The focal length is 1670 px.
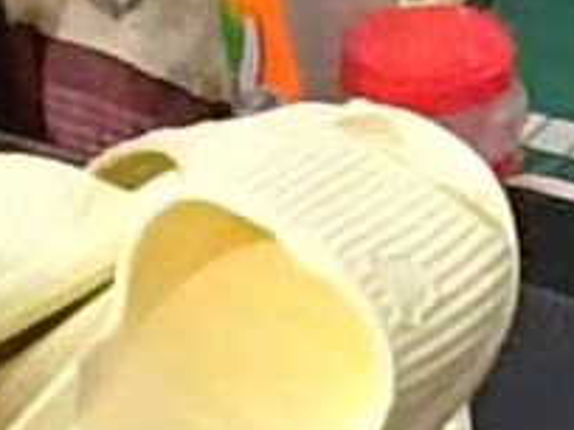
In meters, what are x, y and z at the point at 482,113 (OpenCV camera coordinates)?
(0.097, -0.050, 0.826)

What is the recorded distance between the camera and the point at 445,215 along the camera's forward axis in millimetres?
516

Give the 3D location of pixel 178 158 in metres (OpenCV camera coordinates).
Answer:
(-0.037, -0.019, 0.583)

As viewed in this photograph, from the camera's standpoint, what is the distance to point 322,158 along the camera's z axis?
532 millimetres

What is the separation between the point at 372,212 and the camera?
503 millimetres

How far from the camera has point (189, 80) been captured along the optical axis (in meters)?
0.842

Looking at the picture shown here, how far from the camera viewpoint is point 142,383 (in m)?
0.493

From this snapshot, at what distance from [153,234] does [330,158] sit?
0.209ft

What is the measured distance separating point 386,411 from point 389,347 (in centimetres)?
1.8

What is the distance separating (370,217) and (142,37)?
381 millimetres

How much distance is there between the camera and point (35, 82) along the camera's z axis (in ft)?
3.046

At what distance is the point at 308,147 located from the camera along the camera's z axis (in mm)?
542

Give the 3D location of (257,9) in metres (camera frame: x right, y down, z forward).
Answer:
(-0.013, -0.093, 0.757)

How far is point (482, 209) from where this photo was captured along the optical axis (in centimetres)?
54.0

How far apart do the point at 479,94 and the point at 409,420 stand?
1.195ft

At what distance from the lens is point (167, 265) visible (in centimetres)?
50.5

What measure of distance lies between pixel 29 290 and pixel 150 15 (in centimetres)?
35.1
